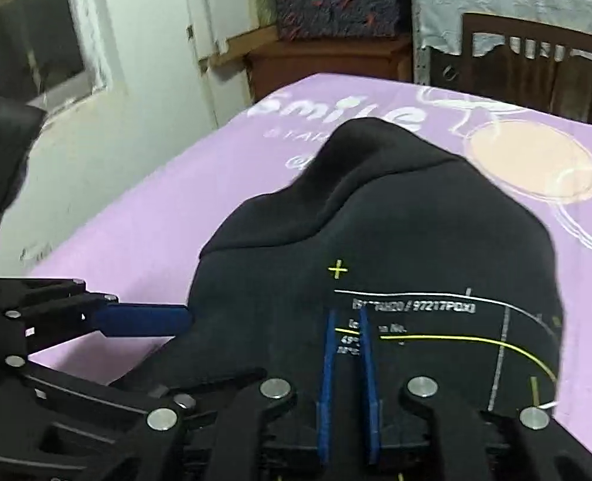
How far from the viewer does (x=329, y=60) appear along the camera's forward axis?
1.077 m

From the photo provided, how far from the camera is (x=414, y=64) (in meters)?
1.048

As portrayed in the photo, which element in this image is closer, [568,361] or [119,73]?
[568,361]

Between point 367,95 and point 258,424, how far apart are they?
47.7 centimetres

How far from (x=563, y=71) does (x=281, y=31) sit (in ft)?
3.437

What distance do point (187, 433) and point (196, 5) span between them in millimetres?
1295

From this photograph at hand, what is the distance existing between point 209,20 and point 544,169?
1.162 meters

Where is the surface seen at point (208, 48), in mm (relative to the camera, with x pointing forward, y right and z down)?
(1119, -324, -662)

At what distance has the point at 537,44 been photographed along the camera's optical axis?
0.529m

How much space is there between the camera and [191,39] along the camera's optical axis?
1076 mm

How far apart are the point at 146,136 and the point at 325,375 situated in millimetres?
1212

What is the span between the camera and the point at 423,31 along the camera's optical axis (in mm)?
823

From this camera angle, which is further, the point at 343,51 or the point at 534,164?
the point at 343,51

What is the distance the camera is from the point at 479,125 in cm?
36.9

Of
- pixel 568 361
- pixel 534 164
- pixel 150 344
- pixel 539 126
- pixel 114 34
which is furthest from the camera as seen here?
pixel 114 34

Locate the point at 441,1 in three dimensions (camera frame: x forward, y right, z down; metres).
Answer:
(0.735, 0.358, -0.626)

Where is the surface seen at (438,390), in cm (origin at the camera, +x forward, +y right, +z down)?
(7.4, 3.2, 3.5)

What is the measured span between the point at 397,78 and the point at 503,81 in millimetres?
373

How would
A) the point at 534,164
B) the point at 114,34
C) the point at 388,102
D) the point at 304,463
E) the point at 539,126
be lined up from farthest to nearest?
the point at 114,34 > the point at 388,102 > the point at 539,126 > the point at 534,164 > the point at 304,463

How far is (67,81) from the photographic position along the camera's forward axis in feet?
2.951

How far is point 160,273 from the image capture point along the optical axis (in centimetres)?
28.2

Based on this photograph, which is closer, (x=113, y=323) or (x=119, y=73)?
(x=113, y=323)

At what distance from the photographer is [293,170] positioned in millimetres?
363
